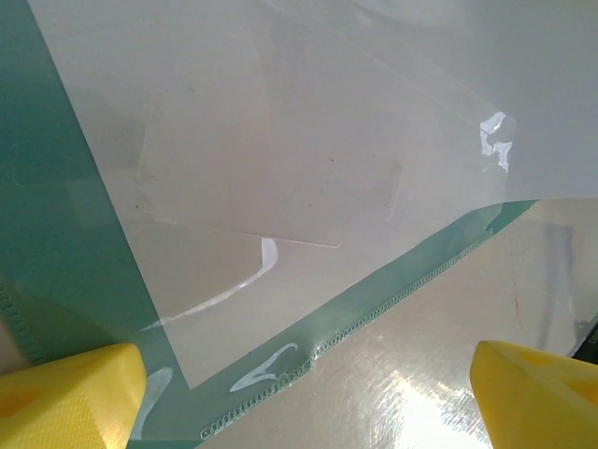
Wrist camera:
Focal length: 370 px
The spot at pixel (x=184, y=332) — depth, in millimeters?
Approximately 102 mm.

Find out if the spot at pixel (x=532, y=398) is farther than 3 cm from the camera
yes

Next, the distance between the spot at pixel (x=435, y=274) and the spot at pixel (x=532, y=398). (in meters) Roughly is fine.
It comes to 0.10 m.

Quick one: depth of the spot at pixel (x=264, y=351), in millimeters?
119 mm, roughly.

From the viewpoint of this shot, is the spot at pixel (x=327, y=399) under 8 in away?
yes

